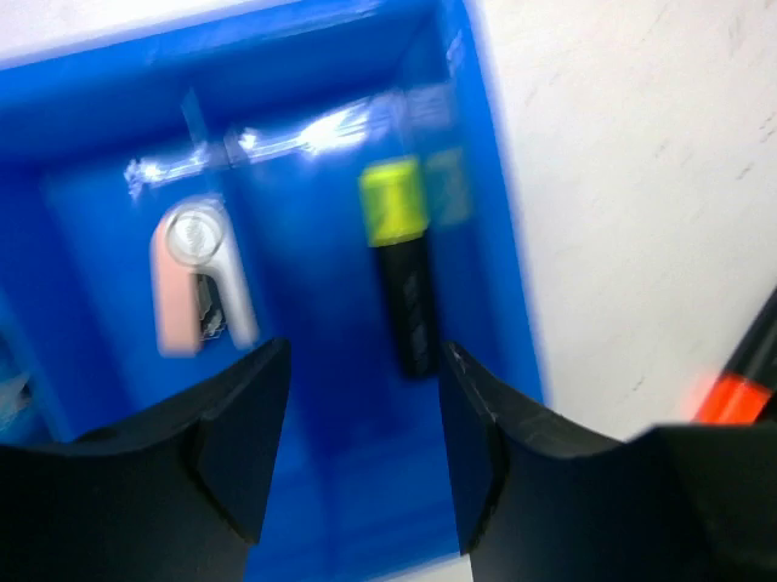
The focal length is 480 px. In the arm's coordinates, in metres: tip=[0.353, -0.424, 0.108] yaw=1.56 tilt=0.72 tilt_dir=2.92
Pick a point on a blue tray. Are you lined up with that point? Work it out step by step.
Blue tray: pixel (376, 79)
Spot straight below the gripper: (338, 297)
Error right in the image ≈ 0.018 m
Error up in the image ≈ 0.098 m
Image right, in the arm's axes = (cos(yaw), sin(yaw)) = (cos(1.56), sin(1.56)) = (0.011, 1.000)
Image up, in the arm's axes = (-sin(yaw), cos(yaw)) = (-1.000, 0.011)
Move = error right × image right + error up × image up = 0.018 × (0.011, 1.000) + 0.098 × (-1.000, 0.011) = (-0.098, 0.019) m
Goal = tip + move = (0.353, -0.424) + (-0.098, 0.019) = (0.255, -0.405) m
Length of the move = √((-0.098)² + 0.019²) = 0.100 m
Lined up (within 0.02 m)? 0.100 ≥ 0.02, so no
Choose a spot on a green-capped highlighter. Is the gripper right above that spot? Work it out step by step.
Green-capped highlighter: pixel (392, 190)
Spot straight below the gripper: (338, 297)
Error right in the image ≈ 0.023 m
Error up in the image ≈ 0.050 m
Image right, in the arm's axes = (cos(yaw), sin(yaw)) = (cos(1.56), sin(1.56)) = (0.011, 1.000)
Image up, in the arm's axes = (-sin(yaw), cos(yaw)) = (-1.000, 0.011)
Move = error right × image right + error up × image up = 0.023 × (0.011, 1.000) + 0.050 × (-1.000, 0.011) = (-0.050, 0.024) m
Goal = tip + move = (0.353, -0.424) + (-0.050, 0.024) = (0.303, -0.400) m
Length of the move = √((-0.050)² + 0.024²) = 0.055 m
Lined up (within 0.02 m)? 0.055 ≥ 0.02, so no
